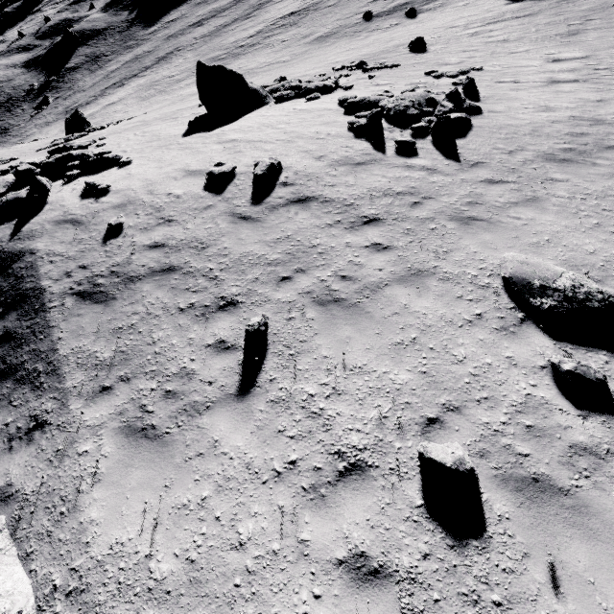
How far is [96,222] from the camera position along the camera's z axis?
373 inches

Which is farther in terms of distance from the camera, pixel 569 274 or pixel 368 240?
pixel 368 240

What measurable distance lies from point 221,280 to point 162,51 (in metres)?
86.4

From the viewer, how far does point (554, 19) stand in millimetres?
19109

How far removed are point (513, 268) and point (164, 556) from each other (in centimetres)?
748

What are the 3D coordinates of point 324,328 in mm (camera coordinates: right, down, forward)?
(348, 423, 6012)

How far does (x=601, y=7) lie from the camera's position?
60.4 feet

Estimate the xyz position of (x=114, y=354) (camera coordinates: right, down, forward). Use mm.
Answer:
(-3985, 984, 6359)

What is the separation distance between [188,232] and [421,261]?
6.18 meters

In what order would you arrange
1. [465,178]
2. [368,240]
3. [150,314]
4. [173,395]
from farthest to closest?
[465,178]
[368,240]
[150,314]
[173,395]

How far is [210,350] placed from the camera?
6090 mm

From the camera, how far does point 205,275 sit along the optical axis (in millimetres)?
7395

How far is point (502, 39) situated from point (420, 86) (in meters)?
9.42

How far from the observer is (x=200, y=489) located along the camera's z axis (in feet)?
14.7

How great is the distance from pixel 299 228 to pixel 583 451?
6827 millimetres

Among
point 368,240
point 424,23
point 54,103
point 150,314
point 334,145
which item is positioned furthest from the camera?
point 54,103

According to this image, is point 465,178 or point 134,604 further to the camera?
point 465,178

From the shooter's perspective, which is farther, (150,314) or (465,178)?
(465,178)

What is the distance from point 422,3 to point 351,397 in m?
43.4

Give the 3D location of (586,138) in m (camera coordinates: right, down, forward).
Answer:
(8.80, -5.30, 9.66)

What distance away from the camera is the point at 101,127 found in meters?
27.3

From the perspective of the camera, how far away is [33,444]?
218 inches

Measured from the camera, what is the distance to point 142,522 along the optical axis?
430 centimetres
